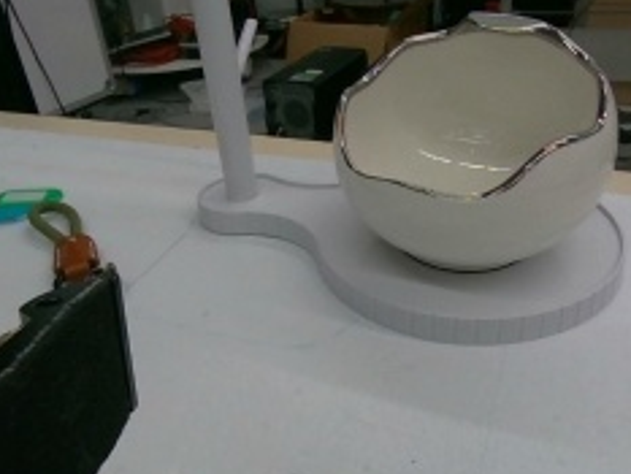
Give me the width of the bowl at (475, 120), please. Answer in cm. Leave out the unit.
12.4

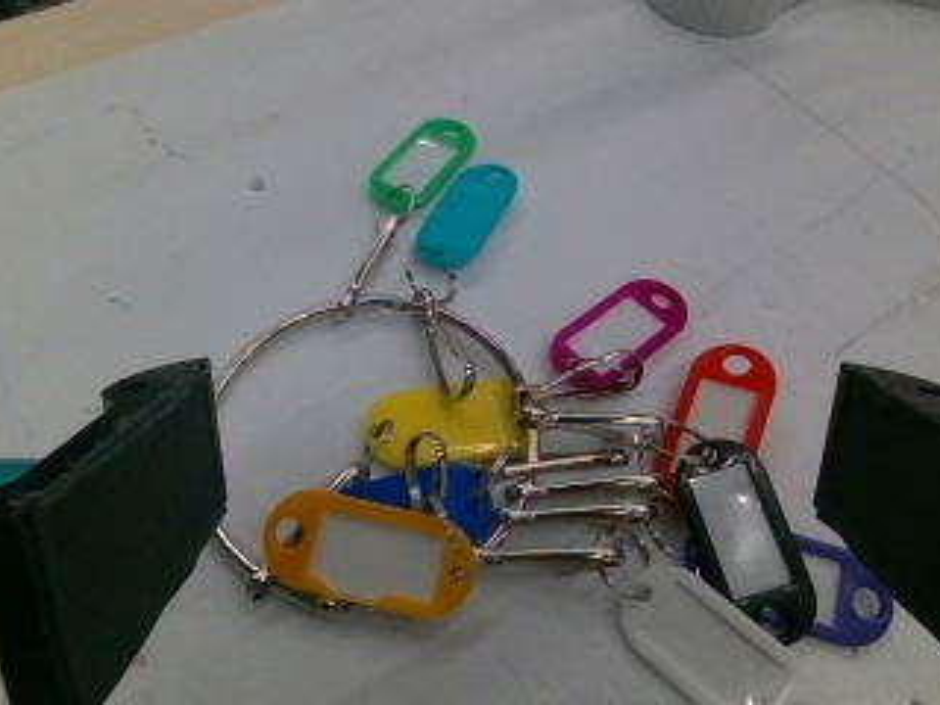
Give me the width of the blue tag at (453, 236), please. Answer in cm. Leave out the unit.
1.9

